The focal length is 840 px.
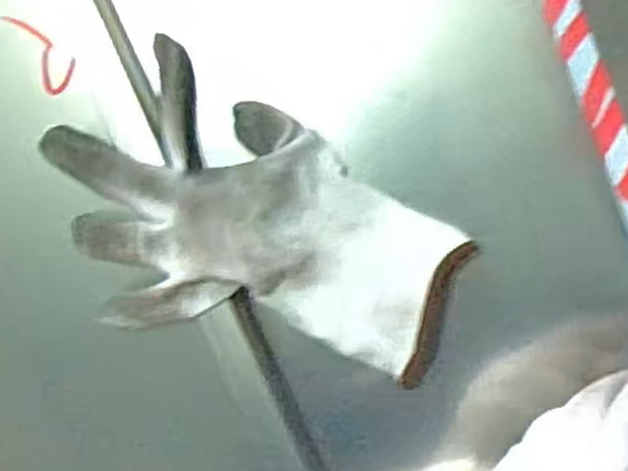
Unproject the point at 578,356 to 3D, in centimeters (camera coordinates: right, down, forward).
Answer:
(13.4, 6.1, 42.3)

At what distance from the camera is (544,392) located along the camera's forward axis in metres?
0.431

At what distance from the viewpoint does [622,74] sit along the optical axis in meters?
1.004

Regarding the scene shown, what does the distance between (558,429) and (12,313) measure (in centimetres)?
51.3

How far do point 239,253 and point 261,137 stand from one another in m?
0.058

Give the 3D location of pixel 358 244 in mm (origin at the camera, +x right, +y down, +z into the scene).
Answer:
(21, 4, 400)

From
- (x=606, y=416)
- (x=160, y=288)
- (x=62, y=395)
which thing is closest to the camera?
(x=606, y=416)

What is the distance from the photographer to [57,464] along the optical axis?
0.747 metres

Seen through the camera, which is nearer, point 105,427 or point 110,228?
point 110,228

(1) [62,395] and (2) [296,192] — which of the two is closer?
(2) [296,192]

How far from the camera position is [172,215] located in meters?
0.374

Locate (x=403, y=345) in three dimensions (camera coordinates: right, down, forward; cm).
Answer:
(4.1, 5.0, 38.2)

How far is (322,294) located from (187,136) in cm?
9.9

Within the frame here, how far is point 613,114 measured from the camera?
1.159ft

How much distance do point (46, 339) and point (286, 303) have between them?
44.7cm

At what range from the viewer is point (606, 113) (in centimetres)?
35.2

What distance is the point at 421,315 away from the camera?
376mm

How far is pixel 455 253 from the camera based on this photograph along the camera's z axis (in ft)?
1.258

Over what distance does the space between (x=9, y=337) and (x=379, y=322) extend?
44.4 centimetres

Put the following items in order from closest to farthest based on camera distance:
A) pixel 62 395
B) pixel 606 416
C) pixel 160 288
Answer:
pixel 606 416, pixel 160 288, pixel 62 395

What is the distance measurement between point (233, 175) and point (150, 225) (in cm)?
4.5

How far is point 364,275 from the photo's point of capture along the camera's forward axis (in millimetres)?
398

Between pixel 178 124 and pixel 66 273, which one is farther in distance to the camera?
pixel 66 273
